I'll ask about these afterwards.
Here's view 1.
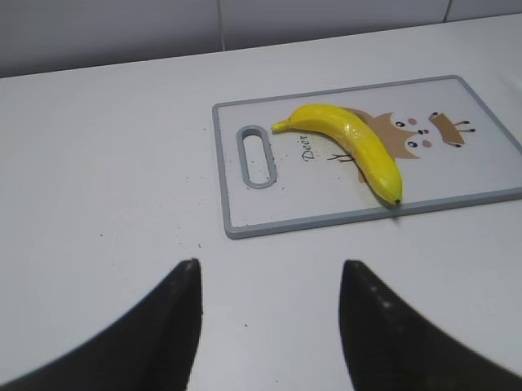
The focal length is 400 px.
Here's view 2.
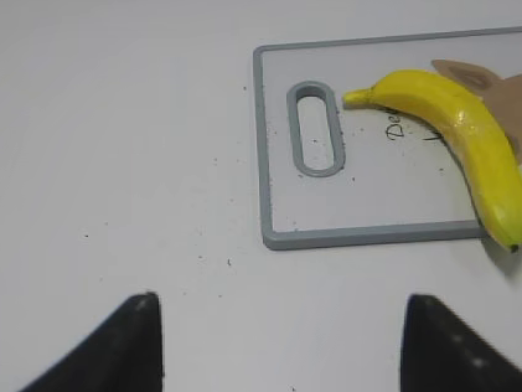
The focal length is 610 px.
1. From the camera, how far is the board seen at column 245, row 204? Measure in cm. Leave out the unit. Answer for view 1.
45.1
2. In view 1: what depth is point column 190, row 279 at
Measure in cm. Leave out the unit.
10.3
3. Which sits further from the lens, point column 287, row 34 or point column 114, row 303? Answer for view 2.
point column 287, row 34
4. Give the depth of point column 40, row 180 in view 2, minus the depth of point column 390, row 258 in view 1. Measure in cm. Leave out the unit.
8.4
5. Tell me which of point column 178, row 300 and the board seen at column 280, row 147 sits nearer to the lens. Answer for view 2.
point column 178, row 300
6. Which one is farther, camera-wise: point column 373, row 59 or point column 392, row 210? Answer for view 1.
point column 373, row 59
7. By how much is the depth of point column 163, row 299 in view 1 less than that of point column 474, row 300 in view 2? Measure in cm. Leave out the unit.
30.5
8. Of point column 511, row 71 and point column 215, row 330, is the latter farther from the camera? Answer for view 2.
Nope.
